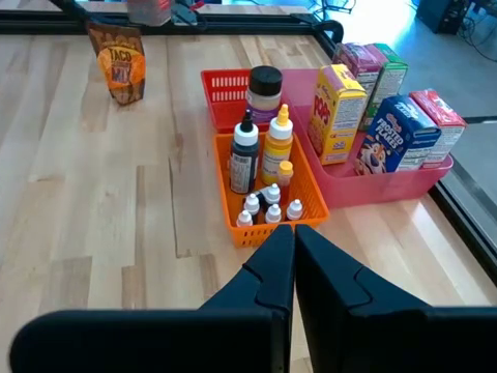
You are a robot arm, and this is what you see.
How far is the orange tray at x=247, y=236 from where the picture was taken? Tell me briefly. Looks like 371 mm.
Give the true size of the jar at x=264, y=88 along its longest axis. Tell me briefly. Best guess, 74 mm.
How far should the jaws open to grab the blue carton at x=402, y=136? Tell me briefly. Around 81 mm, I'd say.
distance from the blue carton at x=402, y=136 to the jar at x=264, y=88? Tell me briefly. It comes to 182 mm.
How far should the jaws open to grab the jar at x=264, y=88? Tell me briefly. 45 mm
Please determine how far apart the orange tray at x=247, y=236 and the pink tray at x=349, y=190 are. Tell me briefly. About 143 mm apart.
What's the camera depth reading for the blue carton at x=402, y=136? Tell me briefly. Maybe 394 mm.
